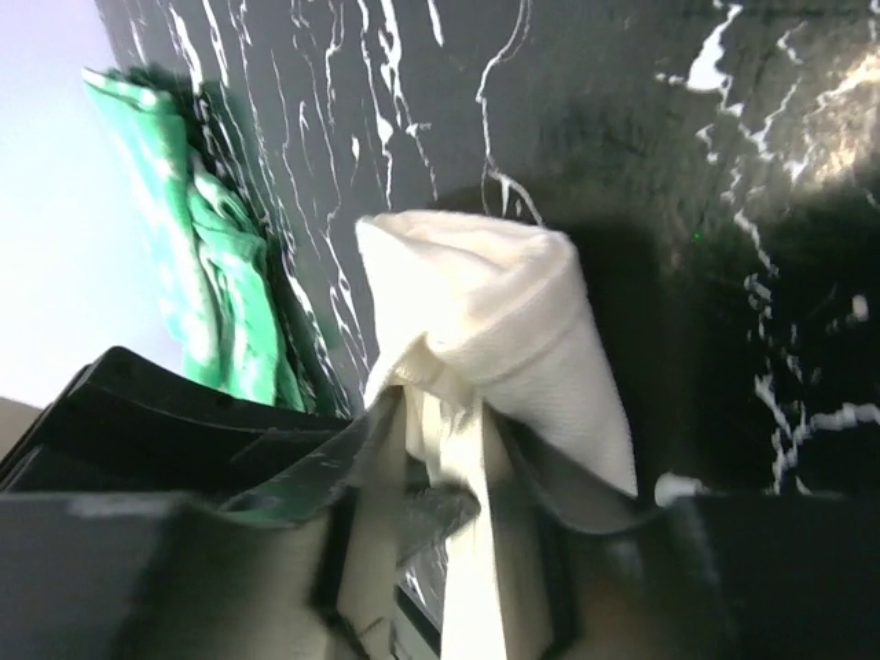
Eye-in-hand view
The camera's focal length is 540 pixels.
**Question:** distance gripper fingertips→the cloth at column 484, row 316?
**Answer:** About 5.0 centimeters

